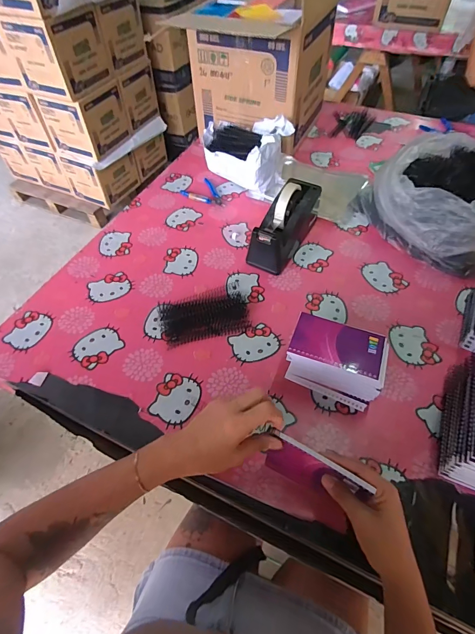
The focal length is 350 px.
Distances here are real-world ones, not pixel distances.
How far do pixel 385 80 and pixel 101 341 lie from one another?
220.7 centimetres

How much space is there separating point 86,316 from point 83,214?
6.402 feet

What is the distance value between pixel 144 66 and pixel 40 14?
68.9 centimetres

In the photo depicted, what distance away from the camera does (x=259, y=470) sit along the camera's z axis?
48.6cm

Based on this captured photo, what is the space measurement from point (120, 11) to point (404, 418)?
2281 mm

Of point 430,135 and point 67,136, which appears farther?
point 67,136

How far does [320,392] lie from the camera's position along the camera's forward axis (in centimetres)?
55.3

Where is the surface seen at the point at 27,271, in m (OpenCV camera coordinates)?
(-1.192, -0.256, 1.970)

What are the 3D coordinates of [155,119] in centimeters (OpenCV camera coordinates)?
(-53.9, -130.0, 228.4)

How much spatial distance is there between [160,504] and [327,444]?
102.6 cm

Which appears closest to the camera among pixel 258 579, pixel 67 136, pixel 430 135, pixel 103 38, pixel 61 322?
pixel 258 579

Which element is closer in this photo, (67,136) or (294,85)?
(294,85)

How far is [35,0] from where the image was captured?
143.7 cm

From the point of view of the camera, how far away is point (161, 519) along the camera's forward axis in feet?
4.13

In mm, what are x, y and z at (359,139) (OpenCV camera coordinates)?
(362, -525, 1026)

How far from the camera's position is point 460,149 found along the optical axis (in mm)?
753

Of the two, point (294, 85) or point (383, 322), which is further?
point (294, 85)

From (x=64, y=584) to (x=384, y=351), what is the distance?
4.358 ft

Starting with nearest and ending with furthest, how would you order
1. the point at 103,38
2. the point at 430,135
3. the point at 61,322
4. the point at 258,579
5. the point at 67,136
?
the point at 258,579 → the point at 61,322 → the point at 430,135 → the point at 103,38 → the point at 67,136

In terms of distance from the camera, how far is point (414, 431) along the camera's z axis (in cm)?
51.7

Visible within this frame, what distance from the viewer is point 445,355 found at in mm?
587

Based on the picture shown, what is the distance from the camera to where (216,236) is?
787 millimetres

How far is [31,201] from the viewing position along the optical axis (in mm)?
2449
